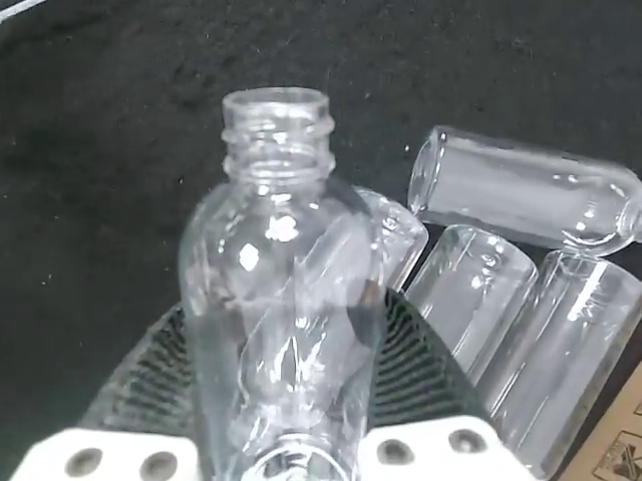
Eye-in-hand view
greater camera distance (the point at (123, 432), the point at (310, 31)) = point at (310, 31)
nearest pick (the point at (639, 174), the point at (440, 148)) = point at (440, 148)
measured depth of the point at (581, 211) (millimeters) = 192
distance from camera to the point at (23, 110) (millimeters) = 217
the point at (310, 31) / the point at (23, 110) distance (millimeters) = 143
